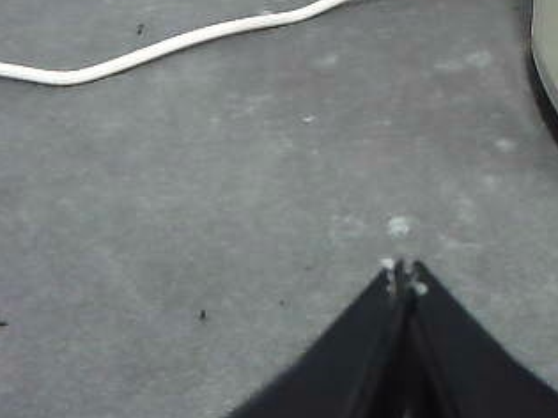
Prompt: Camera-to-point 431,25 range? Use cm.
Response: 47.7

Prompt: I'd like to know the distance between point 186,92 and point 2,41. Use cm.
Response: 14.9

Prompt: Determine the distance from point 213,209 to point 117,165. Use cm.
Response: 6.4

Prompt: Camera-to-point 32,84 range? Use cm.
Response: 47.1

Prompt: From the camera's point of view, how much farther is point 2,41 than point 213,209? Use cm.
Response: 16.5

